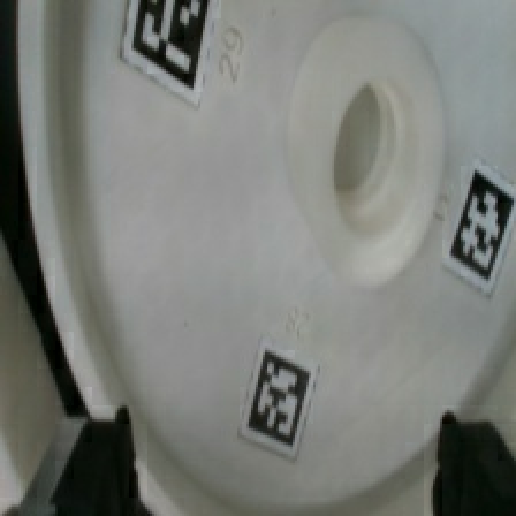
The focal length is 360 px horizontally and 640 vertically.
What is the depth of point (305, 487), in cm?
15.2
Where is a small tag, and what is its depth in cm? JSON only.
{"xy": [480, 245], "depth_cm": 14.2}
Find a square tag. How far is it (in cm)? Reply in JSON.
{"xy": [169, 42], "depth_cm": 11.6}
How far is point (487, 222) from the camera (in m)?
0.141
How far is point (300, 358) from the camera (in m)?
0.141
